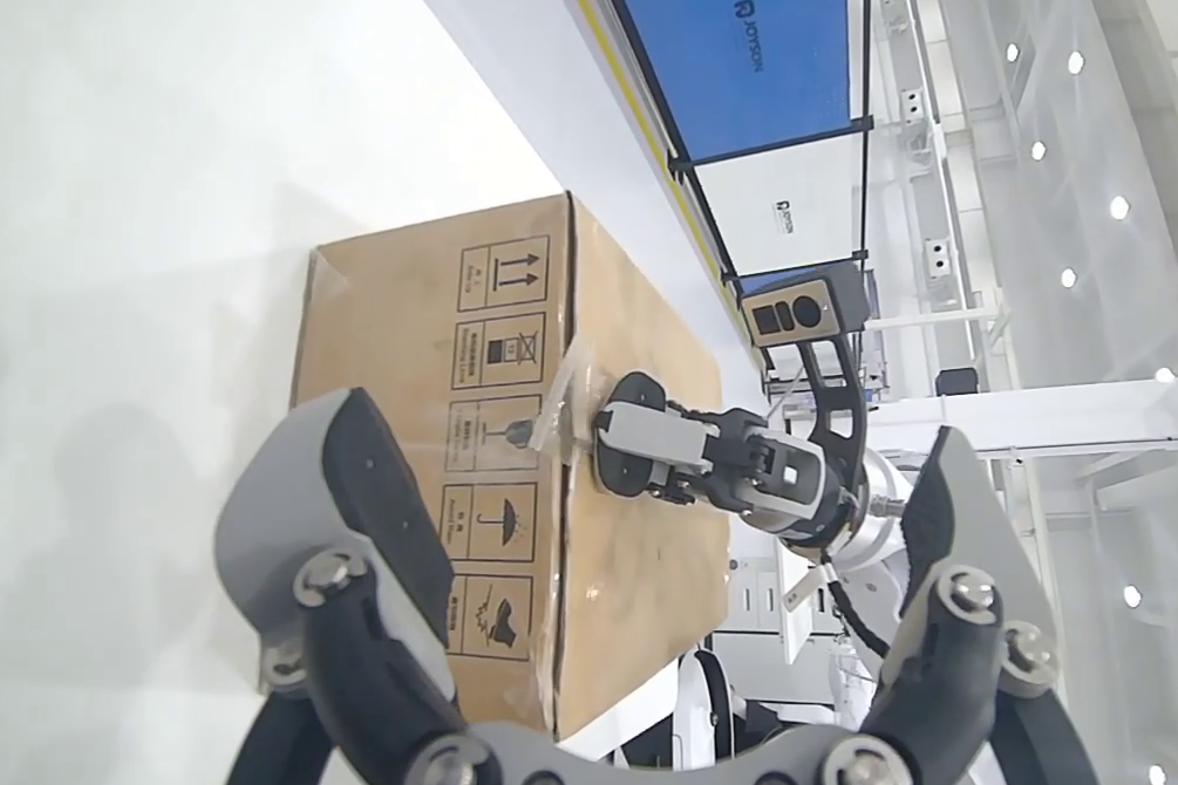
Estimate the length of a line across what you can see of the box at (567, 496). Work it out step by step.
Real span ≈ 27.7 cm
Opposite edges: (420, 225), (660, 668)
Span in the image = √((660 - 420)² + (668 - 225)²) = 504 px
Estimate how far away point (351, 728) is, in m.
0.063
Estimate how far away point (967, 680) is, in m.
0.067
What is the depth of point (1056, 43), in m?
5.063
